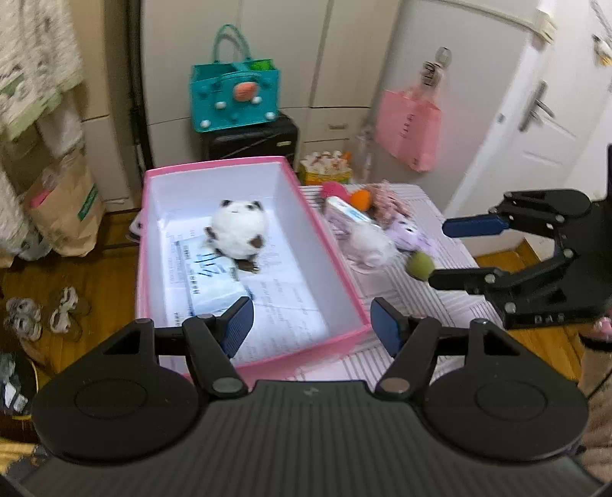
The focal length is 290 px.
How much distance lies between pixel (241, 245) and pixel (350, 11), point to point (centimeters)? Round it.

106cm or so.

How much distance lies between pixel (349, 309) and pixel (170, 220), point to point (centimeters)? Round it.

30cm or so.

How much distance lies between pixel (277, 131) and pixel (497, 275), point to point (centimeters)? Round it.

91cm or so.

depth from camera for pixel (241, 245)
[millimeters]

Around 337mm.

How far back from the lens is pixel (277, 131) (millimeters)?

Around 938mm.

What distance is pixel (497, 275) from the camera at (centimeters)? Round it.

15cm, roughly.

